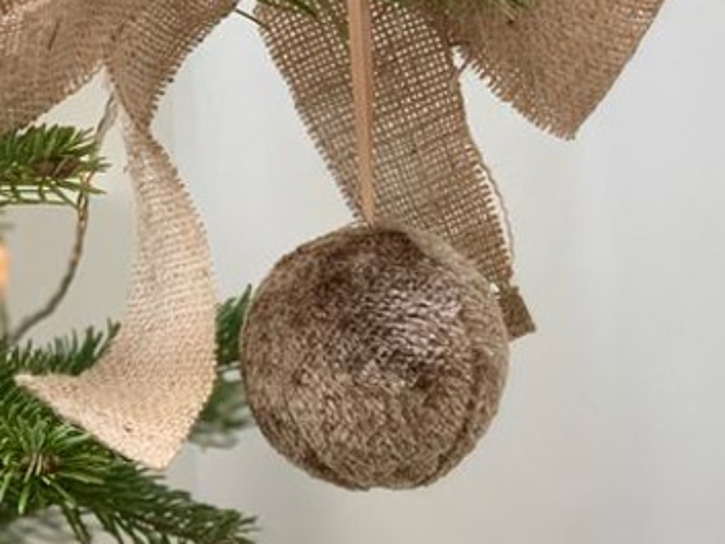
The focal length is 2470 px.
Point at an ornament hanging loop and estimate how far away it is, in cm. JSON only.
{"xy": [361, 85], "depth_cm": 74.1}
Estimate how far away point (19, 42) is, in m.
0.704
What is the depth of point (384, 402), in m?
0.711
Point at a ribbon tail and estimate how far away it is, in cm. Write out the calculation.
Pixel: (151, 326)
Endpoints: (130, 458), (159, 145)
Apparent span = sqrt((159 - 130)**2 + (458 - 145)**2) = 314 px
True span ~ 9.3 cm
Distance from the camera = focal length * true span / apparent span = 2470 * 9.3 / 314 = 73.2 cm
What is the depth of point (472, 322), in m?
0.723
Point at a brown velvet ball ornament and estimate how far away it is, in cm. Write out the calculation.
Pixel: (373, 357)
Endpoints: (242, 359), (507, 355)
Apparent span = sqrt((507 - 242)**2 + (359 - 355)**2) = 265 px
True span ~ 7.8 cm
Distance from the camera = focal length * true span / apparent span = 2470 * 7.8 / 265 = 72.7 cm
